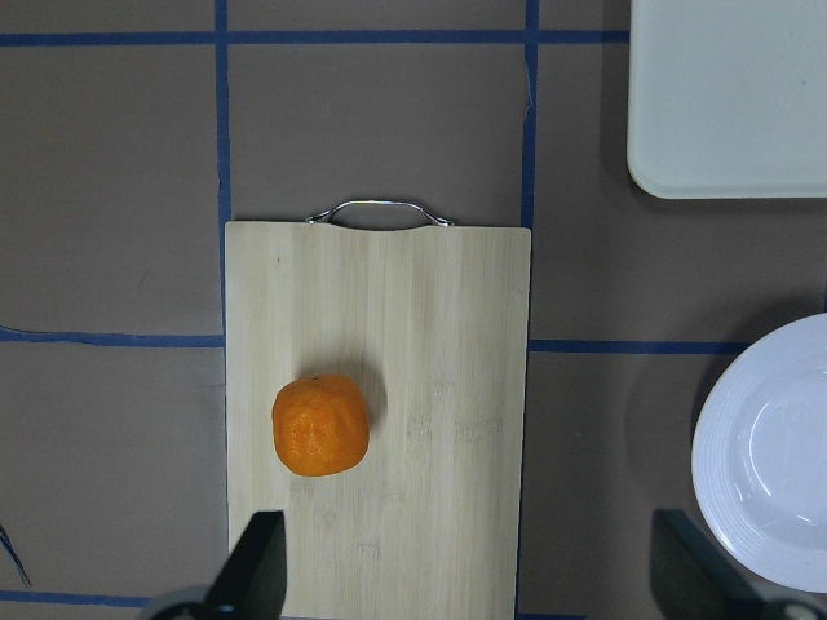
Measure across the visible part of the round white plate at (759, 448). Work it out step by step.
Actual span ~ 18.3 cm
Opposite edges: (759, 341), (759, 574)
Apparent span = 574 - 341 = 233 px
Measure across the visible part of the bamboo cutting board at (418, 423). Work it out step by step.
Actual span ~ 24.2 cm
Opposite edges: (228, 419), (523, 426)
Apparent span = sqrt((523 - 228)**2 + (426 - 419)**2) = 295 px
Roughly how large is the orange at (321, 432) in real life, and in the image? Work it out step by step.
Actual span ~ 7.2 cm
Opposite edges: (321, 375), (321, 474)
Apparent span = 474 - 375 = 99 px
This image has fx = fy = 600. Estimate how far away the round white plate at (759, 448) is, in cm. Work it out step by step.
Distance = focal length * actual span / apparent span = 600 * 18.3 / 233 = 47.1 cm
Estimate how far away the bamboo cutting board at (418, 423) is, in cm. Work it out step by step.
Distance = focal length * actual span / apparent span = 600 * 24.2 / 295 = 49.2 cm
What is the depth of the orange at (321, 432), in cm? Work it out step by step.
Distance = focal length * actual span / apparent span = 600 * 7.2 / 99 = 43.6 cm
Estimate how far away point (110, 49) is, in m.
0.48
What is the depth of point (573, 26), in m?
0.46
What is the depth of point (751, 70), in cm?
45.1
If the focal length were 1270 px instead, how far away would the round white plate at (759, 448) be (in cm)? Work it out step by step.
Distance = focal length * actual span / apparent span = 1270 * 18.3 / 233 = 99.7 cm
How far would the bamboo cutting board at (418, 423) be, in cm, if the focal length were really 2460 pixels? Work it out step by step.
Distance = focal length * actual span / apparent span = 2460 * 24.2 / 295 = 201.8 cm
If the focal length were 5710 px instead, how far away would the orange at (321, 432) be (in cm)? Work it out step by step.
Distance = focal length * actual span / apparent span = 5710 * 7.2 / 99 = 415.3 cm
